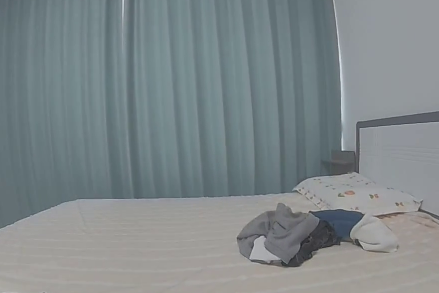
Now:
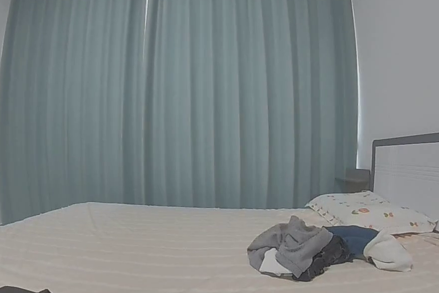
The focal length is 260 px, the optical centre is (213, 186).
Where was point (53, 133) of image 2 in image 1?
[37, 133]
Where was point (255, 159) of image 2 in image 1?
[241, 146]
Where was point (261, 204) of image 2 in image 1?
[249, 189]
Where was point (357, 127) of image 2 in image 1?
[341, 109]
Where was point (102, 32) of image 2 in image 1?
[80, 27]
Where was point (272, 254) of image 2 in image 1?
[261, 242]
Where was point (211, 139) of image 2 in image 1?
[196, 129]
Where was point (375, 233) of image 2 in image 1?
[360, 216]
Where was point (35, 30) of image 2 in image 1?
[12, 29]
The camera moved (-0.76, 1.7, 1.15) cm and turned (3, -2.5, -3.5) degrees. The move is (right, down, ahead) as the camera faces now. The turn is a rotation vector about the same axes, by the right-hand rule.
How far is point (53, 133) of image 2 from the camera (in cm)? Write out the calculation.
In image 1: (37, 133)
Lens distortion: too large to triangulate
Depth by eye: about 206.5 cm
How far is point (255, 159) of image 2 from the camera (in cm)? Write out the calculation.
In image 1: (241, 146)
Lens distortion: small
Without the rotation = (241, 146) rotated by (-3, 2.5, 3.5) degrees = (254, 162)
Parallax in y = 162 - 159 = 3 px, too small to triangulate
Depth by eye: about 192.5 cm
